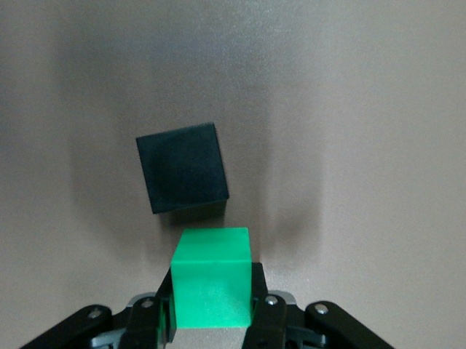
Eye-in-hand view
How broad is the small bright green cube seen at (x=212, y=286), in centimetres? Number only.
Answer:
3.4
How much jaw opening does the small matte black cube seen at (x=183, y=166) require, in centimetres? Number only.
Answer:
3.5
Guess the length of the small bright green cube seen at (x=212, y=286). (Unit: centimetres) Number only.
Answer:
4.8
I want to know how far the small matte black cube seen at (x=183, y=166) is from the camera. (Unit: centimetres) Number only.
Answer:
12.4
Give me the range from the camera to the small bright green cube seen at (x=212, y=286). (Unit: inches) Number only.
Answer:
4.7
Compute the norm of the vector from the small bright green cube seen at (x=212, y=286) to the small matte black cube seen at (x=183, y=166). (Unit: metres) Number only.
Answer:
0.053
